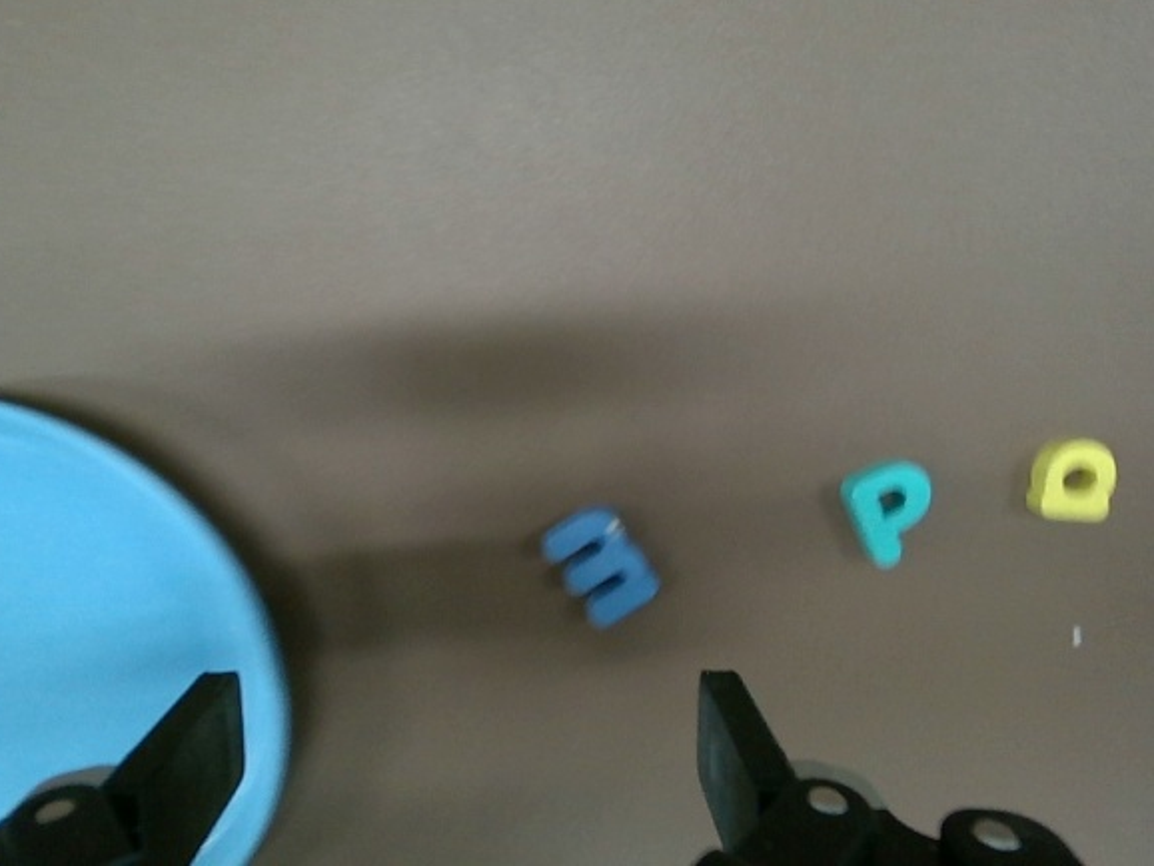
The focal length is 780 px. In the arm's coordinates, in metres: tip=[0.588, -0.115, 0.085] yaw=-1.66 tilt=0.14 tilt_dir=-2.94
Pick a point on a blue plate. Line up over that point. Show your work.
Blue plate: at (60, 595)
Spot straight below the gripper: (477, 525)
Gap right in the picture ≈ -0.131 m
Gap up in the picture ≈ -0.015 m
Picture right, in the arm's axes = (cos(yaw), sin(yaw)) = (cos(-1.66), sin(-1.66)) = (-0.089, -0.996)
Picture up, in the arm's axes = (-sin(yaw), cos(yaw)) = (0.996, -0.089)
Move = gap right · picture right + gap up · picture up = -0.131 · (-0.089, -0.996) + (-0.015) · (0.996, -0.089) = (-0.003, 0.132) m
Target = tip + move = (0.588, -0.115) + (-0.003, 0.132) = (0.585, 0.017) m
Distance to move = √((-0.003)² + 0.132²) = 0.132 m
Lined up before the move (within 0.02 m)? 0.132 ≥ 0.02, so no
